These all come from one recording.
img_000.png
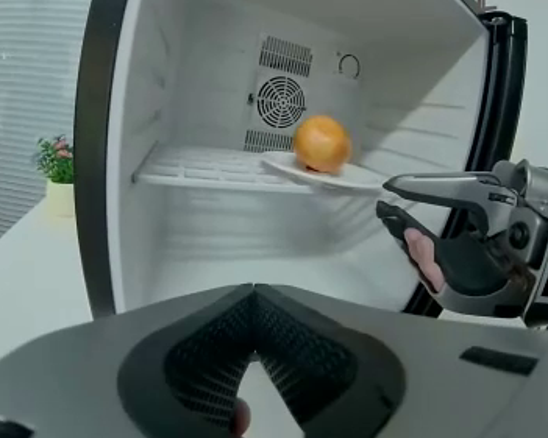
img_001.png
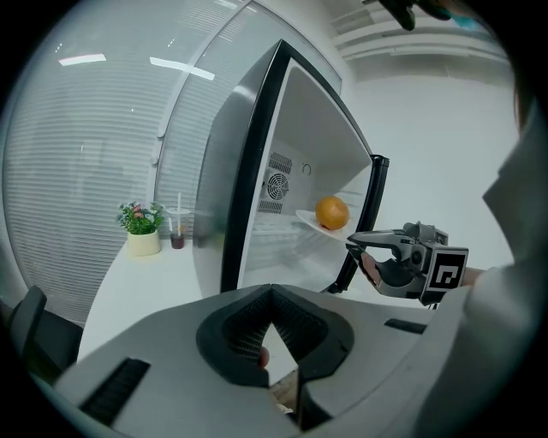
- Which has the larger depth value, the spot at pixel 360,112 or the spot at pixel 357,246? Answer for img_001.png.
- the spot at pixel 360,112
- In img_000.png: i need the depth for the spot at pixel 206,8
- 234 millimetres
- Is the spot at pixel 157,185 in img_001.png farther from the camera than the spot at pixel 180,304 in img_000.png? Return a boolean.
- true
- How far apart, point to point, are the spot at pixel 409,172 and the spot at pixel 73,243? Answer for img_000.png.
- 602 millimetres
